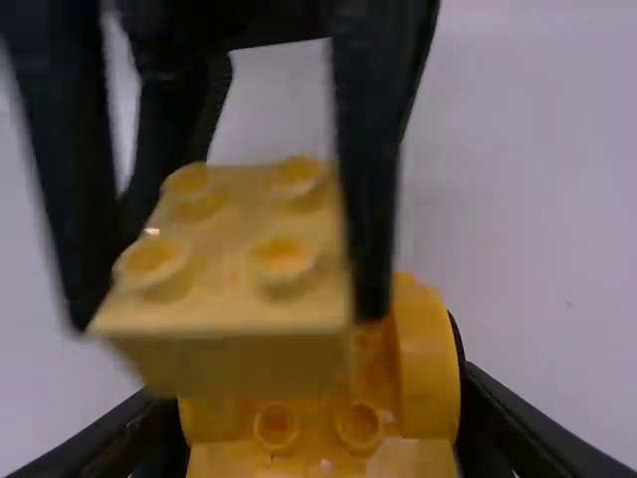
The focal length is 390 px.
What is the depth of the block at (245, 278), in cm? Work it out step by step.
True size ≈ 3.1 cm
Endpoints: (115, 283), (350, 275)
Size in pixels = √((350 - 115)² + (283 - 275)²) = 235 px
Depth = focal length · true size / size in pixels = 390 · 3.1 / 235 = 5.1 cm
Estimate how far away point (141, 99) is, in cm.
8.6
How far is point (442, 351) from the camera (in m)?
0.07
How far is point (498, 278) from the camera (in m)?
0.12
